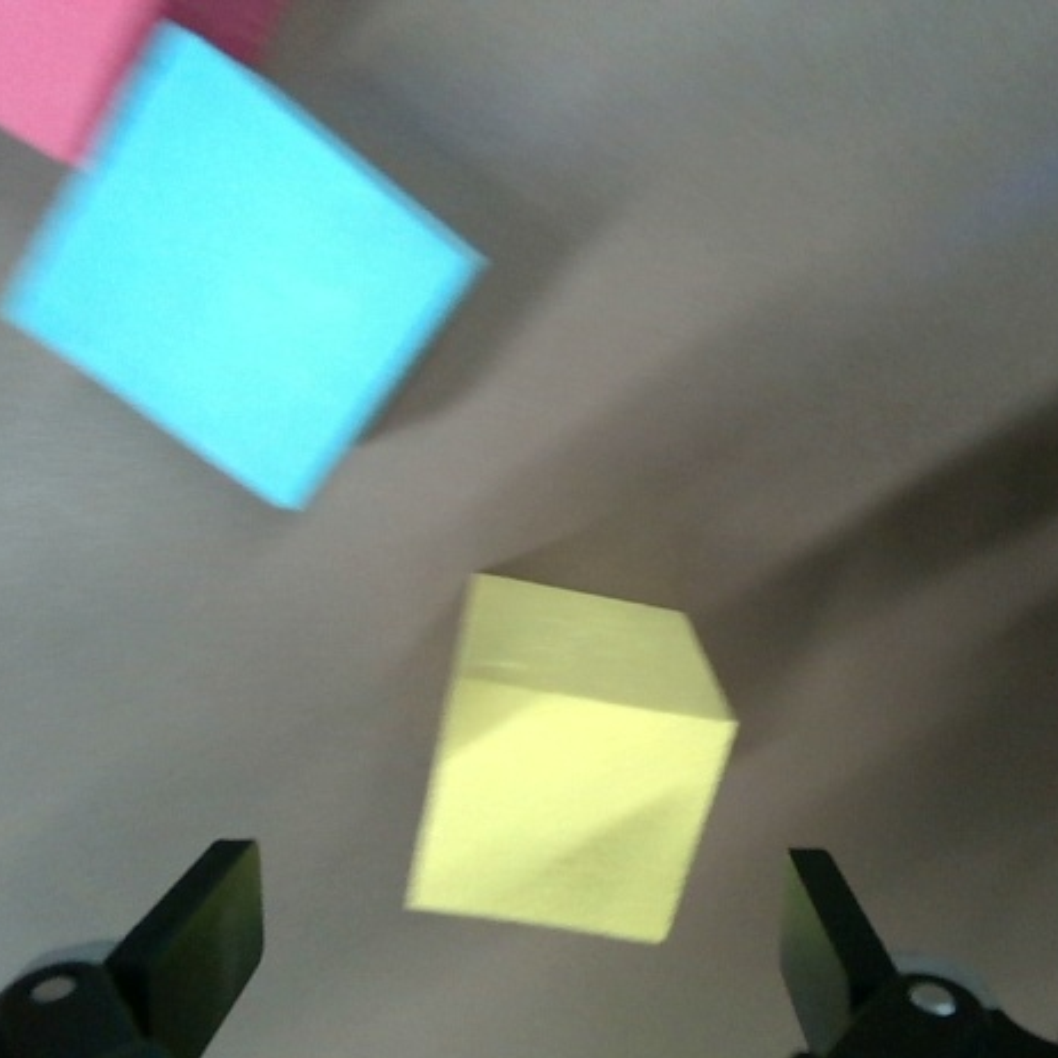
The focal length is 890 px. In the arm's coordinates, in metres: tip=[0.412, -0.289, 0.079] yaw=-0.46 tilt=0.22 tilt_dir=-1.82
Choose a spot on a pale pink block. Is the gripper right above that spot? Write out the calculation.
Pale pink block: pixel (39, 67)
Where the gripper would land: (523, 808)
Error right in the picture ≈ -0.073 m
Error up in the picture ≈ 0.143 m
Picture right, in the arm's axes = (cos(yaw), sin(yaw)) = (cos(-0.46), sin(-0.46)) = (0.896, -0.444)
Picture up, in the arm's axes = (-sin(yaw), cos(yaw)) = (0.444, 0.896)
Move = error right · picture right + error up · picture up = -0.073 · (0.896, -0.444) + 0.143 · (0.444, 0.896) = (-0.002, 0.161) m
New position = tip + move = (0.412, -0.289) + (-0.002, 0.161) = (0.410, -0.128) m
Distance to move = √((-0.002)² + 0.161²) = 0.161 m
Lined up (within 0.02 m)? 0.161 ≥ 0.02, so no
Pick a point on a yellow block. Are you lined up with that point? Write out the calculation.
Yellow block: pixel (588, 720)
Where the gripper would land: (523, 808)
Error right in the picture ≈ 0.014 m
Error up in the picture ≈ 0.021 m
Picture right, in the arm's axes = (cos(yaw), sin(yaw)) = (cos(-0.46), sin(-0.46)) = (0.896, -0.444)
Picture up, in the arm's axes = (-sin(yaw), cos(yaw)) = (0.444, 0.896)
Move = error right · picture right + error up · picture up = 0.014 · (0.896, -0.444) + 0.021 · (0.444, 0.896) = (0.022, 0.013) m
New position = tip + move = (0.412, -0.289) + (0.022, 0.013) = (0.434, -0.276) m
Distance to move = √(0.022² + 0.013²) = 0.026 m
Lined up (within 0.02 m)? 0.026 ≥ 0.02, so no
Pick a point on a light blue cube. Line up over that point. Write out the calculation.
Light blue cube: pixel (229, 268)
Where the gripper would land: (523, 808)
Error right in the picture ≈ -0.047 m
Error up in the picture ≈ 0.112 m
Picture right, in the arm's axes = (cos(yaw), sin(yaw)) = (cos(-0.46), sin(-0.46)) = (0.896, -0.444)
Picture up, in the arm's axes = (-sin(yaw), cos(yaw)) = (0.444, 0.896)
Move = error right · picture right + error up · picture up = -0.047 · (0.896, -0.444) + 0.112 · (0.444, 0.896) = (0.008, 0.121) m
New position = tip + move = (0.412, -0.289) + (0.008, 0.121) = (0.420, -0.168) m
Distance to move = √(0.008² + 0.121²) = 0.121 m
Lined up before moving (within 0.02 m)? 0.121 ≥ 0.02, so no
